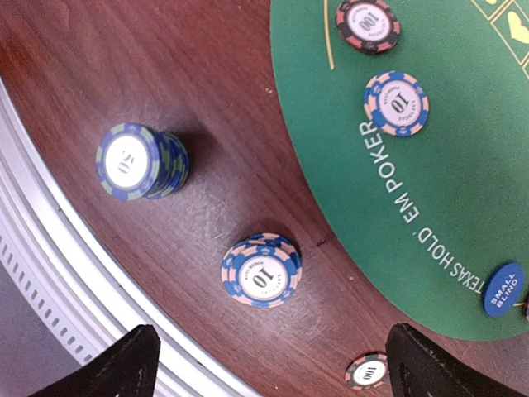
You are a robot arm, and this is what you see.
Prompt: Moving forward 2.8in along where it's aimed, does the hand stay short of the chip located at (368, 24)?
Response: yes

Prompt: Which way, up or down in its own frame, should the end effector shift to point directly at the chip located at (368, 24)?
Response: up

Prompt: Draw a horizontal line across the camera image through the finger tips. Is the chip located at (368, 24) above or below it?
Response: above

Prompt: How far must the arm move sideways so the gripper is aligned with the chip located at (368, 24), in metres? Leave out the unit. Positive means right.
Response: +0.058

